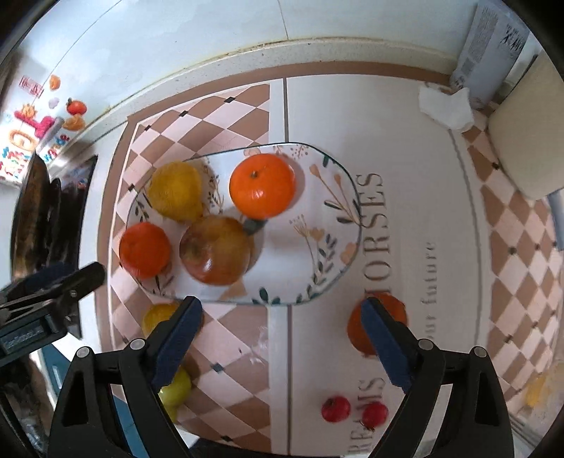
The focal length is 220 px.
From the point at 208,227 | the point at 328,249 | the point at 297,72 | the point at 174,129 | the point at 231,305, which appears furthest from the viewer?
the point at 174,129

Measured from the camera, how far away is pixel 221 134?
0.256 meters

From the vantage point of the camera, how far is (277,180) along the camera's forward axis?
175mm

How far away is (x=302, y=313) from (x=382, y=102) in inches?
10.86

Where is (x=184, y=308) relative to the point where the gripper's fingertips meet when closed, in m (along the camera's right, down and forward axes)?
(-0.048, -0.003, -0.033)

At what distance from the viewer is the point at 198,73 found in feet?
0.841

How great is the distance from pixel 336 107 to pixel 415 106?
0.372 ft

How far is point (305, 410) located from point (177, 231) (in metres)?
0.253

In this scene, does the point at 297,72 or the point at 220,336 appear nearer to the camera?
the point at 220,336

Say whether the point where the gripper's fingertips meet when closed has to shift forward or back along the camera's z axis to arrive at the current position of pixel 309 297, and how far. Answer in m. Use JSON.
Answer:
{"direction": "forward", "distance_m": 0.048}

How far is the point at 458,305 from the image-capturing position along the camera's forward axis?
0.169m

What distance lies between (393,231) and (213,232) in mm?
169

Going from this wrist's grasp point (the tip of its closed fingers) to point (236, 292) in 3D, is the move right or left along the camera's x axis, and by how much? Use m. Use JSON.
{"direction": "left", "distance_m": 0.042}

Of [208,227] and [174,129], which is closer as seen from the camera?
[208,227]

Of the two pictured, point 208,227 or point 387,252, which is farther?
point 387,252

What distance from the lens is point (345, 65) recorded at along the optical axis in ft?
0.788

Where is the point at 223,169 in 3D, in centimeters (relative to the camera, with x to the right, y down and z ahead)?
(-6.3, -7.7, 22.7)

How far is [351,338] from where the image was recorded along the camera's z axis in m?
0.164

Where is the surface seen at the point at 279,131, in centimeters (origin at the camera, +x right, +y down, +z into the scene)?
(-0.1, -13.1, 24.0)

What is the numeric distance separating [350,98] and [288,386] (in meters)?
0.351

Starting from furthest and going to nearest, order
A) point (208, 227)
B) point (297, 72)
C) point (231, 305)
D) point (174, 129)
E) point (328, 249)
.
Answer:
point (174, 129) > point (297, 72) > point (231, 305) > point (328, 249) > point (208, 227)

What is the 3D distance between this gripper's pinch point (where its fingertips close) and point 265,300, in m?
0.060

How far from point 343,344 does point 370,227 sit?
4.72 inches

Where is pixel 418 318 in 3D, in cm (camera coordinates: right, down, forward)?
(14.0, 8.1, 17.8)

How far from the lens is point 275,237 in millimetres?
212

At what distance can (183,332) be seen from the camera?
0.088 metres

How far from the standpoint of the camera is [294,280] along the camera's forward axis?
0.644 feet
